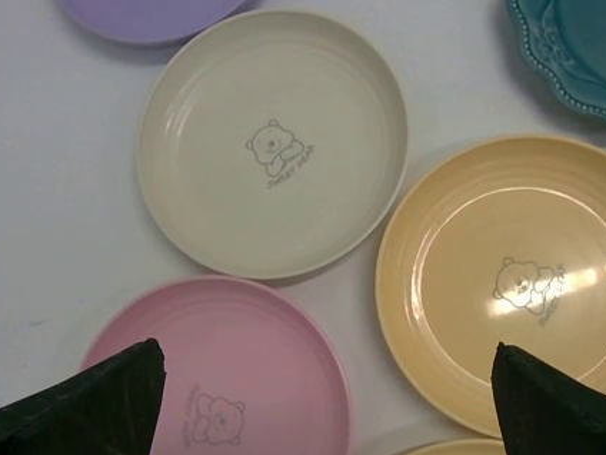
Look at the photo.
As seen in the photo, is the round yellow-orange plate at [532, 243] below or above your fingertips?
above

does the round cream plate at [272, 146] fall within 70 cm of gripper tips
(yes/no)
yes

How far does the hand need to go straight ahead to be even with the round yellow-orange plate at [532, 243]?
approx. 18.5 cm

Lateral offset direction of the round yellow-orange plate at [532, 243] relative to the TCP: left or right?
right

